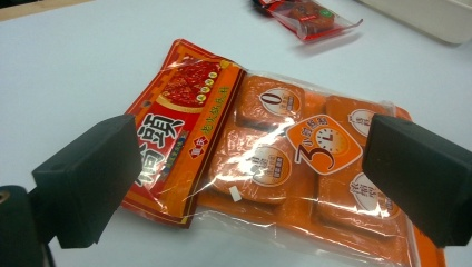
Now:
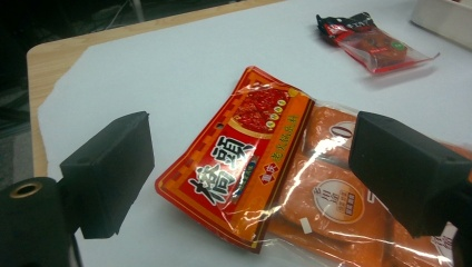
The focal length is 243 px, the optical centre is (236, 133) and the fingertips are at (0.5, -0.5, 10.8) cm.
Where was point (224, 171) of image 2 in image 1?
[152, 150]
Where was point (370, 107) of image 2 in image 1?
[301, 74]
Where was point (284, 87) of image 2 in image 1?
[215, 59]
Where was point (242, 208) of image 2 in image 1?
[170, 185]
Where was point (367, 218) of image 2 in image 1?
[295, 178]
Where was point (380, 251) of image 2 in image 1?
[308, 208]
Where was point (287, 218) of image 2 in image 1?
[218, 189]
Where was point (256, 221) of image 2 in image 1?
[186, 197]
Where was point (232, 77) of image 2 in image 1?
[161, 53]
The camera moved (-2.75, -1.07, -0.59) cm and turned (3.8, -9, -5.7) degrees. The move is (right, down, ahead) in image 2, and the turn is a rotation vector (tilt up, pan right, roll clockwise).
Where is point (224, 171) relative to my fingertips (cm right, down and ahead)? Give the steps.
Match in image 1: (152, 150)
Lens distortion: small
Without the rotation = (152, 150) rotated by (-3.8, 9, 5.7) degrees = (190, 159)
Parallax in x = 190 - 224 = -34 px
Pixels from centre = 190 - 236 = -46 px
Depth = (focal length * move right - pixels from centre * move ahead) / parallax = (243 * (-2.75) - (-46) * (-0.59)) / (-34) = (-668.25 - 27.14) / (-34) = -695.39 / (-34) = 20.5 cm
Right of the camera = (x - centre x) * depth / focal length = (224 - 236) * 20.5 / 243 = -1.0 cm
Down from the camera = (y - centre y) * depth / focal length = (171 - 133) * 20.5 / 243 = 3.2 cm
From the fingertips = (right, down, depth) - fingertips = (-1.0, 3.2, 20.5) - (0.5, -0.5, 10.8) = (-1.5, 3.7, 9.7) cm
Between the fingers? no
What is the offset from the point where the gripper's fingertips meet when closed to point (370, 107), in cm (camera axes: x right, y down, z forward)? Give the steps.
Match in image 1: (301, 74)
Lens distortion: small
Without the rotation = (301, 74) rotated by (-3.8, 9, 5.7) degrees = (348, 97)
Parallax in x = 348 - 370 = -22 px
Pixels from centre = 348 - 236 = 112 px
Depth = (focal length * move right - pixels from centre * move ahead) / parallax = (243 * (-2.75) - 112 * (-0.59)) / (-22) = (-668.25 - (-66.08)) / (-22) = -602.17 / (-22) = 27.4 cm
Right of the camera ~ 15.3 cm
Down from the camera ~ -3.0 cm
From the fingertips = (right, down, depth) - fingertips = (15.3, -3.0, 27.4) - (0.5, -0.5, 10.8) = (14.8, -2.5, 16.6) cm
Between the fingers? no
